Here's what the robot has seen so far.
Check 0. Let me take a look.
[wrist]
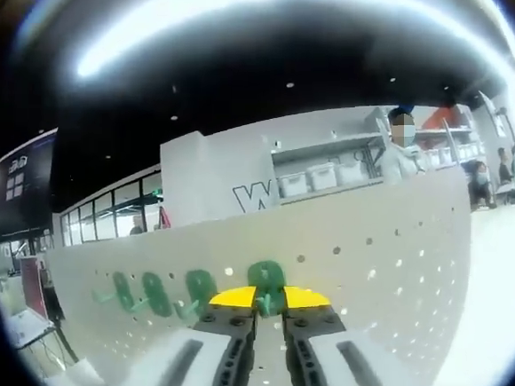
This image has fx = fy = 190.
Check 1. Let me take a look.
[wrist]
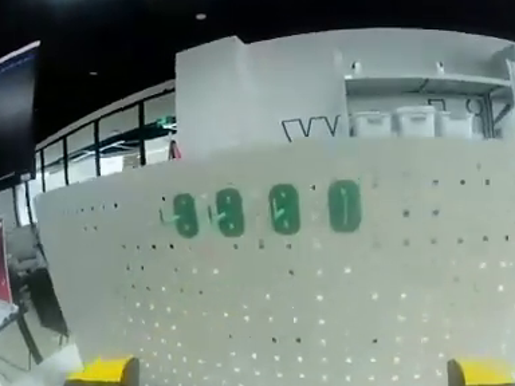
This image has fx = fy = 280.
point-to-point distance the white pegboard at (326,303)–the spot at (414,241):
3.8 in.
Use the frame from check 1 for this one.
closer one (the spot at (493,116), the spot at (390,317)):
The spot at (390,317).
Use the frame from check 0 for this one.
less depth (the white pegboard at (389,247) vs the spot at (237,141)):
The white pegboard at (389,247).
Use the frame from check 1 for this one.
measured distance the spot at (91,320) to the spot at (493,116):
124.2 in.
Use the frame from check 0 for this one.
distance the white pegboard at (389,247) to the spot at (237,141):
111.4 in.
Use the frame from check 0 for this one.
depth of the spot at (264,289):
4.5 in.
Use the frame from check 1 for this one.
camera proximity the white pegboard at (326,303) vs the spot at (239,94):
The white pegboard at (326,303).
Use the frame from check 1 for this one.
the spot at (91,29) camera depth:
79.9 in.
